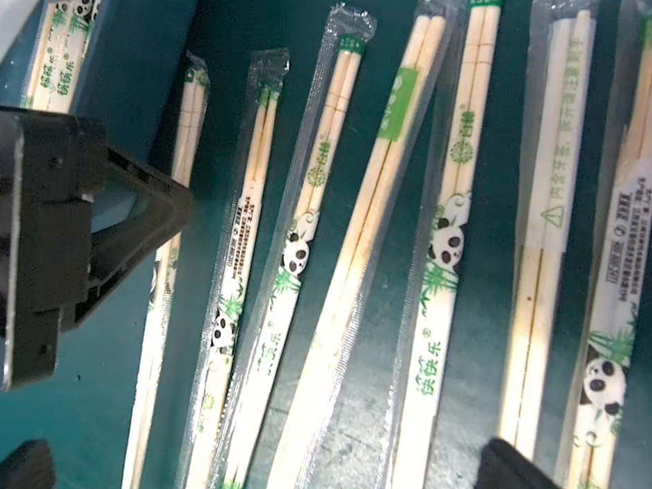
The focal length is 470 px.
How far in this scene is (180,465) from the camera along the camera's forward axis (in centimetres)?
23.1

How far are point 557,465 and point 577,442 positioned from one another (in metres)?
0.01

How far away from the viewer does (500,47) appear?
185 mm

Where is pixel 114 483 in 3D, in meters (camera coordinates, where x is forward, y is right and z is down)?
(0.246, -0.116, 0.120)

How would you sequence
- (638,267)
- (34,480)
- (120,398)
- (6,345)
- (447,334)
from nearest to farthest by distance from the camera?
(34,480) < (6,345) < (638,267) < (447,334) < (120,398)

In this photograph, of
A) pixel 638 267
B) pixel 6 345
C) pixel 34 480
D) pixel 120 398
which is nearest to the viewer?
pixel 34 480

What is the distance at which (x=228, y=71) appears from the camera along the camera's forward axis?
226mm

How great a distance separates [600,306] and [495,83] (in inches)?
3.19

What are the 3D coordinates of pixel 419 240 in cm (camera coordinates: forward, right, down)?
(19.3, 3.5, -0.2)

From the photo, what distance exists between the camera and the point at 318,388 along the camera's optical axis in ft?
0.67

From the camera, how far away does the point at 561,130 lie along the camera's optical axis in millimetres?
175

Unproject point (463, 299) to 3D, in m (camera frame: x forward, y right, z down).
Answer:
(0.188, 0.050, 0.019)

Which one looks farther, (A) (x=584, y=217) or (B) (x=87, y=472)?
(B) (x=87, y=472)

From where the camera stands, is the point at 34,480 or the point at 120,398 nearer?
the point at 34,480

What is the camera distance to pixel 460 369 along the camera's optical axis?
0.19 meters

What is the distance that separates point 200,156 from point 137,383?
4.64 inches

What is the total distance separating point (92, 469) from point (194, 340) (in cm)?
10.0

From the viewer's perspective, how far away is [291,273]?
8.24 inches

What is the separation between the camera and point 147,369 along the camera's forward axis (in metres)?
0.24

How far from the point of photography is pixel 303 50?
0.21 meters

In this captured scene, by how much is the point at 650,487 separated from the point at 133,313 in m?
0.22

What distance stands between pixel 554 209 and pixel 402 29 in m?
0.09

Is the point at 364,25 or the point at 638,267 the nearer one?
the point at 638,267
